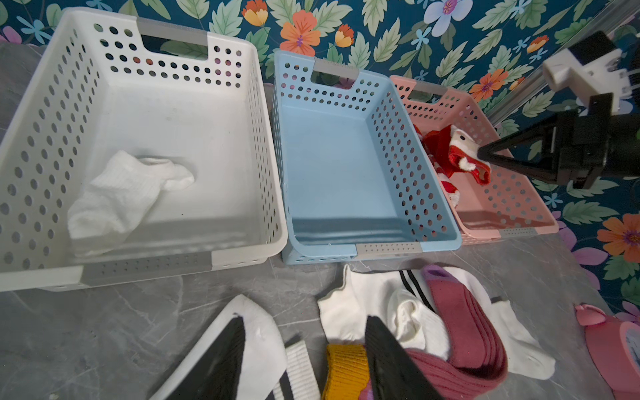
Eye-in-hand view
Query: I'd like to know the width of the white sock at pixel 112,206. (Unit: centimetres)
Result: 6.1
Query: Distance from camera: which is greater, the blue basket at pixel 367,207 or the pink basket at pixel 501,210?
Result: pink basket
Query: How long would a straight line from the white sock at pixel 112,206 to the pink basket at pixel 501,210 be (centimetres)?
Result: 56.9
Query: Identify whichever of the white basket at pixel 112,96 and the white sock at pixel 112,206 lies farther from the camera.
Result: white basket
